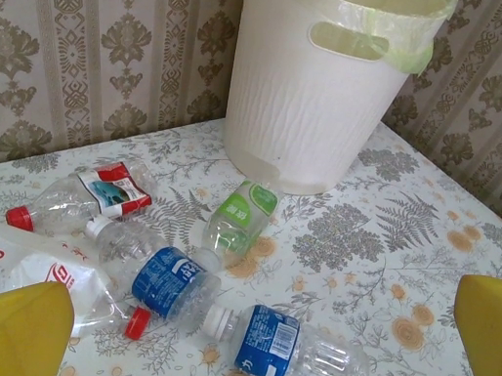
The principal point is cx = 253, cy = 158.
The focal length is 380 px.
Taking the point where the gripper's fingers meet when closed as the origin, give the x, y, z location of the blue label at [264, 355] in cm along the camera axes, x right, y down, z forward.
(0.8, 14.5, 25.0)
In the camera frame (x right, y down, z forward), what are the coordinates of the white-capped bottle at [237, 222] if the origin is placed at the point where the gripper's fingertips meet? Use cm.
(-2.0, 4.1, 36.0)
